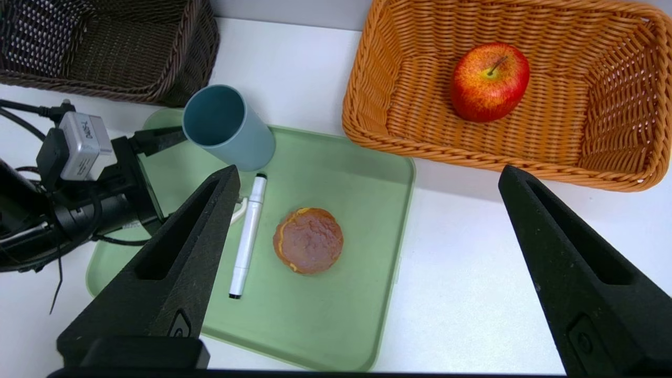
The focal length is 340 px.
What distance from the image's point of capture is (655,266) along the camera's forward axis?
35.3 centimetres

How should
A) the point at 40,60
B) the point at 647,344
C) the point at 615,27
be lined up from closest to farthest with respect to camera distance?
the point at 647,344
the point at 615,27
the point at 40,60

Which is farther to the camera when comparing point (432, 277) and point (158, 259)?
point (432, 277)

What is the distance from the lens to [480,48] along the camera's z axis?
0.354 metres

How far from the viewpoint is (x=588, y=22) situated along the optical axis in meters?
0.351

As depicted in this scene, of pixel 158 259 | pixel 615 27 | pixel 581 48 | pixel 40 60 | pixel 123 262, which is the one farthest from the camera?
pixel 40 60

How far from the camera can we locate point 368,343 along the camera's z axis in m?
0.373

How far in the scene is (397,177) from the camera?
418 mm

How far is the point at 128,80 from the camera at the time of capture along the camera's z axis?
0.514 metres

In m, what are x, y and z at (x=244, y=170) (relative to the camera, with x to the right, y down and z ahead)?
(-0.120, -0.027, 0.437)

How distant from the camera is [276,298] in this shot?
401 millimetres

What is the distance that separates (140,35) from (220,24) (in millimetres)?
130

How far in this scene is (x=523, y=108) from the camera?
1.321ft

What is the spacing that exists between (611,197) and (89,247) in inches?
25.67

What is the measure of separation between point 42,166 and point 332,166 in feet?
0.928

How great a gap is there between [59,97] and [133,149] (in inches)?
12.25

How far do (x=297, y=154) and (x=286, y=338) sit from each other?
0.224 metres

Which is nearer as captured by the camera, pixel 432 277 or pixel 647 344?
pixel 647 344

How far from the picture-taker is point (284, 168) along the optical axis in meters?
0.444

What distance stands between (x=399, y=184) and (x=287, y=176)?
14.2 centimetres

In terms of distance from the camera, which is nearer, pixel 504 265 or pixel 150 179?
pixel 504 265

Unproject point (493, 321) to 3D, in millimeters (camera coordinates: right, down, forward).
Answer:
(165, 139, 361)

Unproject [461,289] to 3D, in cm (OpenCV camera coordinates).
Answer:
(13.5, 10.9, 37.5)
